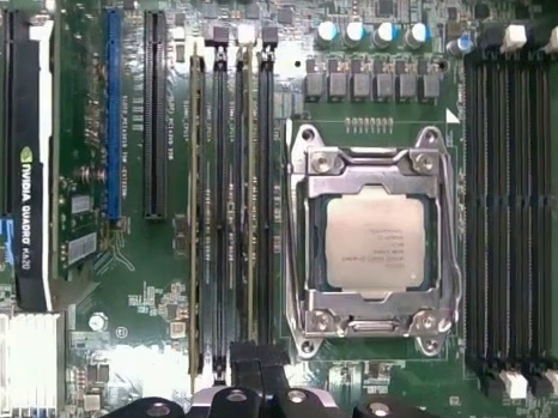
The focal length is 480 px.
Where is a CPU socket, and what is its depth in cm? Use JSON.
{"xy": [369, 236], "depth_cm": 20.6}
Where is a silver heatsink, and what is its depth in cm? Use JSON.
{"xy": [5, 362], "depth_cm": 19.9}
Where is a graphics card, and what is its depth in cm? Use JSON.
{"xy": [29, 164], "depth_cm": 14.1}
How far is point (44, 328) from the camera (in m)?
0.20
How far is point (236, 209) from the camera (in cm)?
21.0
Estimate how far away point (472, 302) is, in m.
0.21
